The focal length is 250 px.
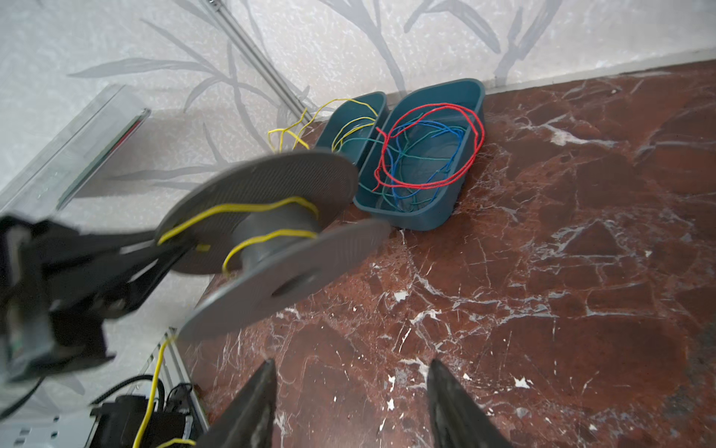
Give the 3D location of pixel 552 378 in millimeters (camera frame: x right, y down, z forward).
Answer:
(192, 134, 237)

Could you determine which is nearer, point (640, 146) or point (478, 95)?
point (640, 146)

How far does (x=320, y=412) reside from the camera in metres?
0.348

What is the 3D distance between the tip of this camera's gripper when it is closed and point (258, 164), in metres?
0.136

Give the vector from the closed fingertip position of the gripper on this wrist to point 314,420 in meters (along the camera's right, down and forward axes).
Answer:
(-0.046, 0.200, 0.252)

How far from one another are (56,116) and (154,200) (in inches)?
8.70

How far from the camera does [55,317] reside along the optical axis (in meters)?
0.148

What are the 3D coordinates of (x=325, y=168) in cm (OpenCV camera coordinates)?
(-1.9, -4.4, 20.8)

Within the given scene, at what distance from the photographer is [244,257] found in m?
0.216

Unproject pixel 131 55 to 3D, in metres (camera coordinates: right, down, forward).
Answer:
(-0.489, -0.360, 0.566)

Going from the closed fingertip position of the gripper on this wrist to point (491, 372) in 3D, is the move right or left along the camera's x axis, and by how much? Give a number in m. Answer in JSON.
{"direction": "right", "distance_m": 0.151}

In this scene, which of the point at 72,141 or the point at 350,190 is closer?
the point at 350,190

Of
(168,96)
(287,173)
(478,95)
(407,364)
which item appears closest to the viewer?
(287,173)

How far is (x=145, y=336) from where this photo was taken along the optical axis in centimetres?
67.8

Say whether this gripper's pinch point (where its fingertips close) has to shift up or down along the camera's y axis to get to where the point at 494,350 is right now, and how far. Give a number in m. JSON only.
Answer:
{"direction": "down", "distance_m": 0.075}

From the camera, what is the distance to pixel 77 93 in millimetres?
522

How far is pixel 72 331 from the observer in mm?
155

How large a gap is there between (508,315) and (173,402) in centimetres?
62.9

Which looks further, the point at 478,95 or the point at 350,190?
the point at 478,95

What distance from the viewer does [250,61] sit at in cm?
73.0

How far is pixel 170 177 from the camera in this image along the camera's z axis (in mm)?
656

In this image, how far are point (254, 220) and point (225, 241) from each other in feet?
0.122

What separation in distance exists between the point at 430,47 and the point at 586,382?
0.516 m

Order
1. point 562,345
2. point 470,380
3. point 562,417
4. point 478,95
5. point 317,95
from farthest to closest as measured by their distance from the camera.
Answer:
point 317,95, point 478,95, point 470,380, point 562,345, point 562,417

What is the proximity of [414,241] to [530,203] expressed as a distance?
15.6 centimetres

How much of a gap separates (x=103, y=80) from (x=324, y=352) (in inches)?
27.67

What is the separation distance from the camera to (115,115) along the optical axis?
478 millimetres
